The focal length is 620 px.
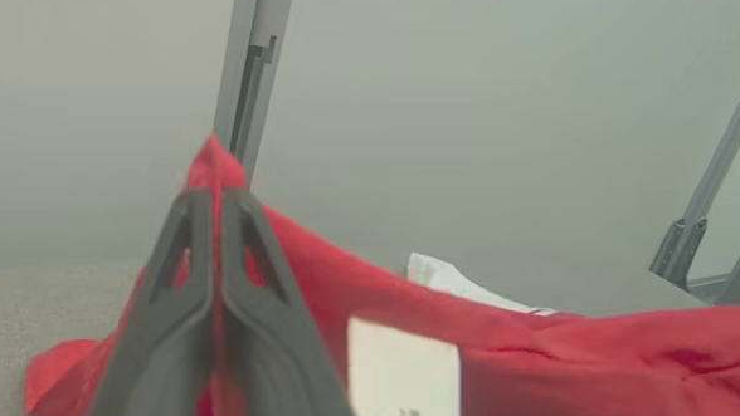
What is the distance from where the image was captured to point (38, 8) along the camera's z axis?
555mm

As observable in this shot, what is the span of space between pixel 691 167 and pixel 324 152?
2.593 feet

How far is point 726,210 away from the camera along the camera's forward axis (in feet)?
4.300

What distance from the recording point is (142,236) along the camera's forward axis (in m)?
0.744

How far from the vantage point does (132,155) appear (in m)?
0.688

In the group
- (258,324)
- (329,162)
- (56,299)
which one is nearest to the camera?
(258,324)

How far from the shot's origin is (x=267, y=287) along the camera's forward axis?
85mm

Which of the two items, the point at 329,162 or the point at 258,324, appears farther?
the point at 329,162

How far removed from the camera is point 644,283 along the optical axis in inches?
27.02

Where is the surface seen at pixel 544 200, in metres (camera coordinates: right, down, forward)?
(0.285, -0.015, 1.132)

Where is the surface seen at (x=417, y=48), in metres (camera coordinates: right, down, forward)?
(0.061, -0.213, 0.845)

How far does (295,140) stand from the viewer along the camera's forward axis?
81.7cm

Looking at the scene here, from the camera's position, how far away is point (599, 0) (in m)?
0.971

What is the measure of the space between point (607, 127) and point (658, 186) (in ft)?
0.742

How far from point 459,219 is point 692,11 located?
0.498m

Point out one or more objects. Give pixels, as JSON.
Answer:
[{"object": "garment", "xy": [594, 387]}]

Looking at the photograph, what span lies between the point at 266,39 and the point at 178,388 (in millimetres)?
700

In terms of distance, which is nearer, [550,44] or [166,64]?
[166,64]
